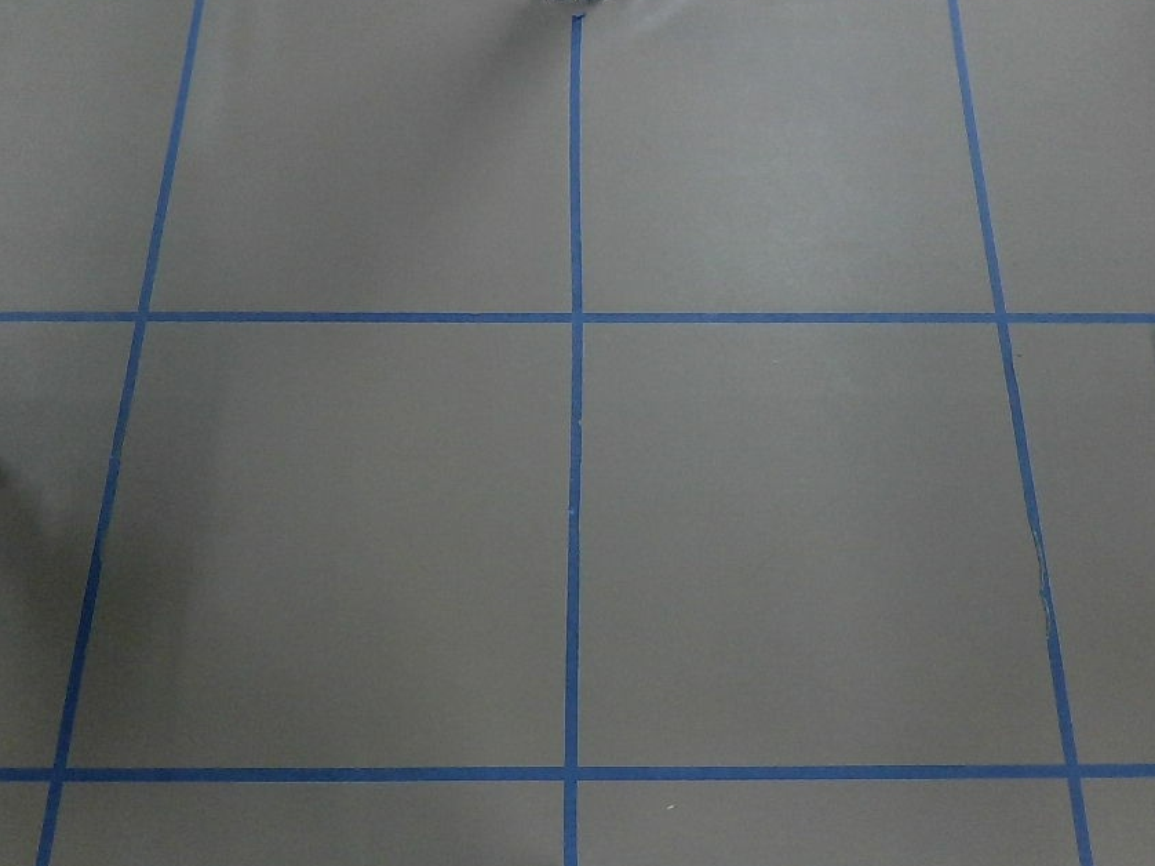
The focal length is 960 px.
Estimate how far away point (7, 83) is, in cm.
98.5
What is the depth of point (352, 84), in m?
0.989
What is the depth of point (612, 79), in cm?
99.9
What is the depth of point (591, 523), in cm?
83.1
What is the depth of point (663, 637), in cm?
79.6
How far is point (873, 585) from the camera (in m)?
0.818
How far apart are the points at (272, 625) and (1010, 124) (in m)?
0.864
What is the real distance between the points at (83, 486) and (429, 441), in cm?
30.0
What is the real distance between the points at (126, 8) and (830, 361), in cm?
83.1
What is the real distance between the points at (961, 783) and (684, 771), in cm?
22.0
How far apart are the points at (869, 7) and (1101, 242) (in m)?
0.353
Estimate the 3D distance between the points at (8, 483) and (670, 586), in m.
0.585
